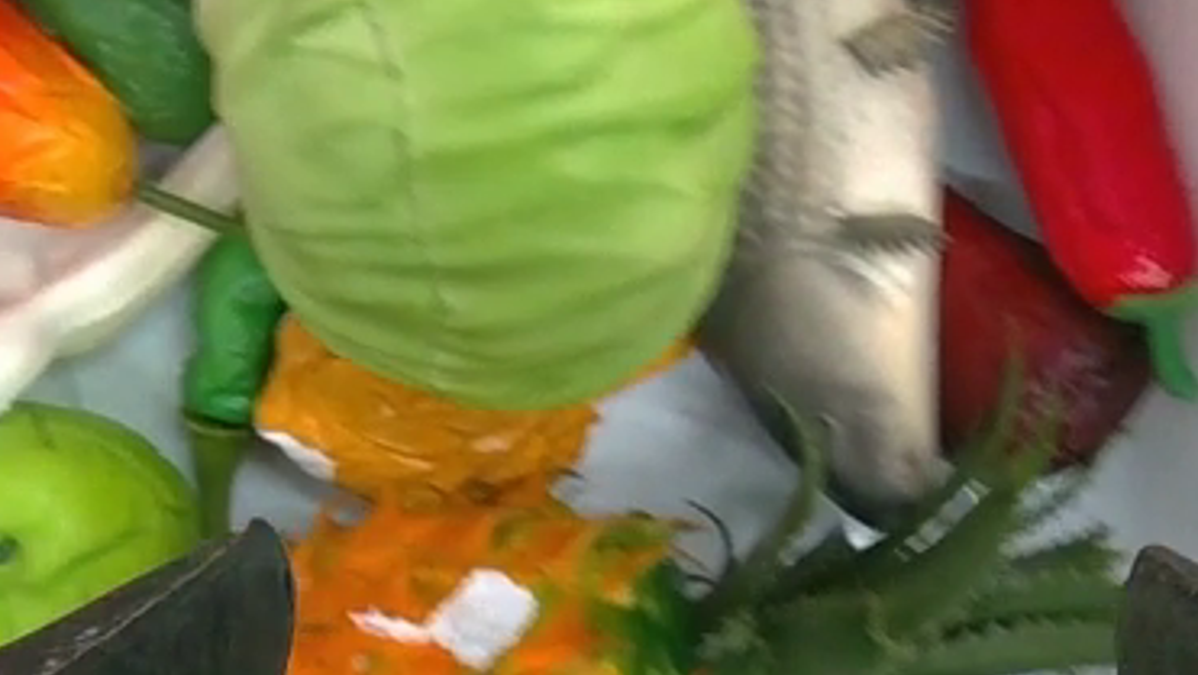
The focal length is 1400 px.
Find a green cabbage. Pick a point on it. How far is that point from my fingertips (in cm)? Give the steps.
Where the fingertips would meet: pixel (696, 574), depth ≈ 14.9 cm
Green cabbage: pixel (479, 30), depth ≈ 18.4 cm
Ahead = object depth - fingertip depth = 18.4 - 14.9 = 3.5 cm
Right of the fingertips ≈ -2.9 cm
Down from the fingertips ≈ -6.7 cm
Distance = √(ahead² + right² + down²) = √(3.5² + (-2.9)² + (-6.7)²) = 8.1 cm
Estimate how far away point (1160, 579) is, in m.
0.134
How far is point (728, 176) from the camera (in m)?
0.214
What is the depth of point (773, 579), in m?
0.256
